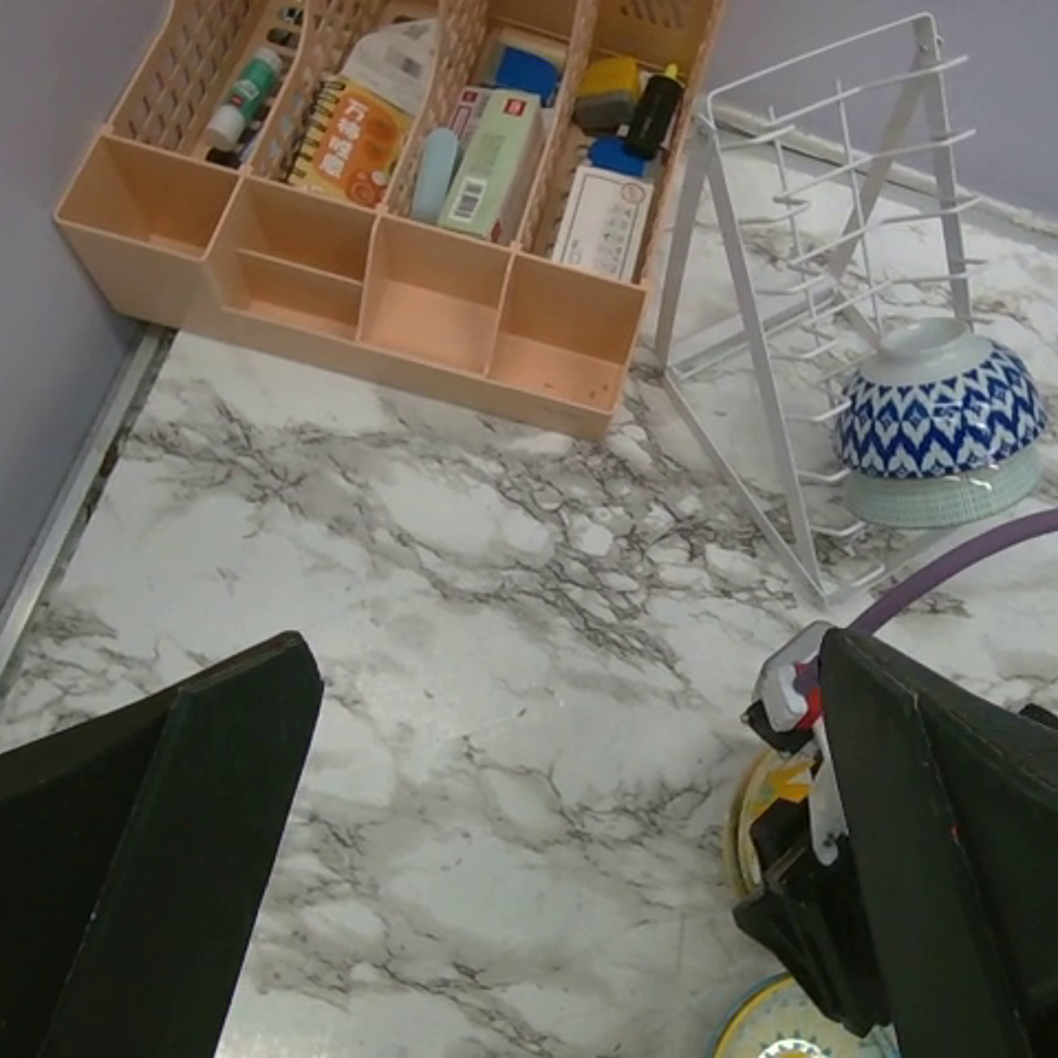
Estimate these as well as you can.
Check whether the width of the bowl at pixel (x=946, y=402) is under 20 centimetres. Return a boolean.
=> True
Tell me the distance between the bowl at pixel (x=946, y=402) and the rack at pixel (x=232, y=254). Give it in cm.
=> ~41.1 centimetres.
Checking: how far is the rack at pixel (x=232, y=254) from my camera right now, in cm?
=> ~50.4 centimetres.
